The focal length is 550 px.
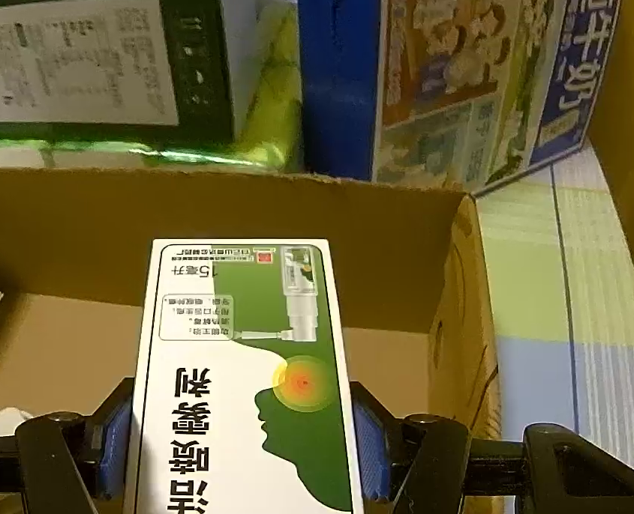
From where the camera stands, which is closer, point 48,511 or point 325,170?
point 48,511

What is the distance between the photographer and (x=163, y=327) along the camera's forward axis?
117 mm

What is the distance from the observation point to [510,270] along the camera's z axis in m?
0.415

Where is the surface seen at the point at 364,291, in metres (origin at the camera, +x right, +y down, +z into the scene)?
(0.029, 0.021, 0.345)

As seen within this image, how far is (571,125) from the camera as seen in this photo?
47.4cm

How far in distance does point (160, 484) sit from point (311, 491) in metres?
0.027

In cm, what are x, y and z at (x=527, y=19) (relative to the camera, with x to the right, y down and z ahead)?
(15.4, -16.6, 35.5)

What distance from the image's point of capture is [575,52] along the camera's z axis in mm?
407

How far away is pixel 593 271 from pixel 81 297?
0.395 metres

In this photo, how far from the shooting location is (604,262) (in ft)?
1.385

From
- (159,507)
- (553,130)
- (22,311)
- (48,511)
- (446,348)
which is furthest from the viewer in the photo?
(553,130)

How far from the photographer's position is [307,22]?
1.143ft

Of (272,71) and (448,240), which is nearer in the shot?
(448,240)

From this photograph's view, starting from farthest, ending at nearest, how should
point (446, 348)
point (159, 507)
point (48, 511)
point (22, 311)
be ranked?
point (22, 311), point (446, 348), point (159, 507), point (48, 511)

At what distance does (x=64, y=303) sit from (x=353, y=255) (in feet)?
0.704

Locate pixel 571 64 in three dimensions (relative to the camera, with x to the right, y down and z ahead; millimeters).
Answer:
(216, -157, 415)

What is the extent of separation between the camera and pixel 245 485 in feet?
0.307

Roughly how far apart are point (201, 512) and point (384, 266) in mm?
247

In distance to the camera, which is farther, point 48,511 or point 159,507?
point 159,507

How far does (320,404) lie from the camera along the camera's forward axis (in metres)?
0.107

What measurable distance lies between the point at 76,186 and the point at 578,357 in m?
0.347

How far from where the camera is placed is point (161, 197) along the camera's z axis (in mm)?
301

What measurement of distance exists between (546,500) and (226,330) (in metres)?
0.074
